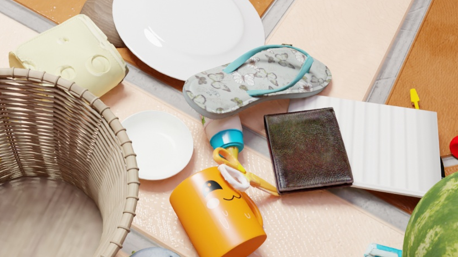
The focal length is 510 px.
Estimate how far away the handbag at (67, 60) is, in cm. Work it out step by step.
Opposite edges: (11, 67), (86, 15)
Physical span ≈ 12.2 cm
Span in pixels = sqrt((86 - 11)^2 + (67 - 15)^2) = 91 px
Distance from the camera = focal length * physical span / span in pixels = 510 * 12.2 / 91 = 68.4 cm
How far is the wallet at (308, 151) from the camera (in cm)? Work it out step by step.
Opposite edges: (270, 156), (345, 147)
Physical span ≈ 10.0 cm
Span in pixels = sqrt((345 - 270)^2 + (156 - 147)^2) = 76 px
Distance from the camera = focal length * physical span / span in pixels = 510 * 10.0 / 76 = 67.1 cm
